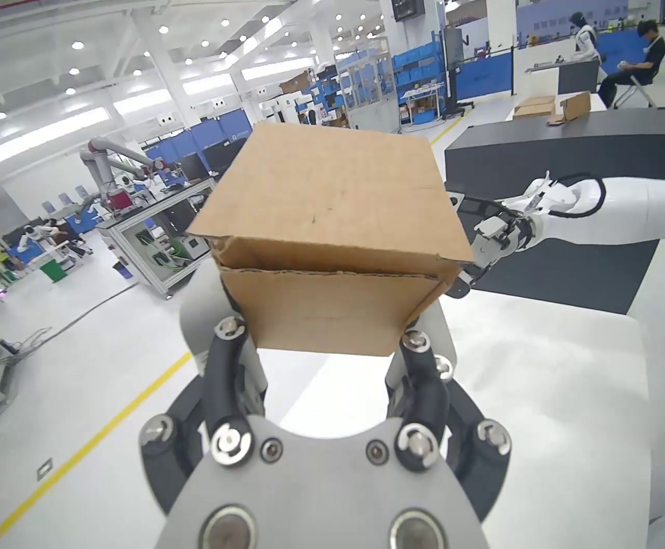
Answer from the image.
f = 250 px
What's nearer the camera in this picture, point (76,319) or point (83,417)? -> point (83,417)
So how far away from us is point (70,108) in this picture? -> 545 cm
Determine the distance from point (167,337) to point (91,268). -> 468 cm
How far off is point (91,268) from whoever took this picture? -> 503 cm
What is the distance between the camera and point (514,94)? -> 554 cm
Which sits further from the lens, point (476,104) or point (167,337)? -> point (476,104)
